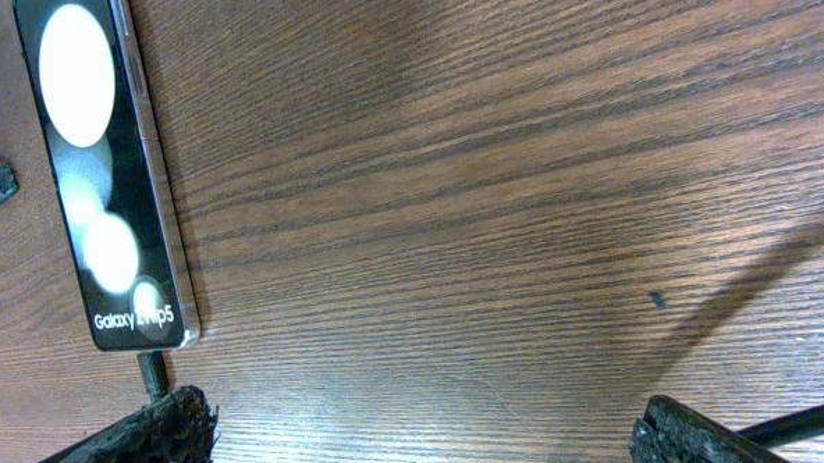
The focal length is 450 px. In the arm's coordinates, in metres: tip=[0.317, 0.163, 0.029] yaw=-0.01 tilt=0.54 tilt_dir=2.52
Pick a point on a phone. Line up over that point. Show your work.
Phone: at (75, 34)
Where the gripper would land: (490, 353)
Offset right in the picture ≈ -0.176 m
Offset up in the picture ≈ 0.110 m
Picture right, in the arm's axes = (cos(yaw), sin(yaw)) = (cos(-0.01), sin(-0.01)) = (1.000, -0.010)
Picture up, in the arm's axes = (-sin(yaw), cos(yaw)) = (0.010, 1.000)
Move = offset right × picture right + offset up × picture up = -0.176 × (1.000, -0.010) + 0.110 × (0.010, 1.000) = (-0.175, 0.112) m
New position = tip + move = (0.317, 0.163) + (-0.175, 0.112) = (0.142, 0.275) m
Distance to move = √((-0.175)² + 0.112²) = 0.208 m
Lined up already (within 0.02 m)? 0.208 ≥ 0.02, so no
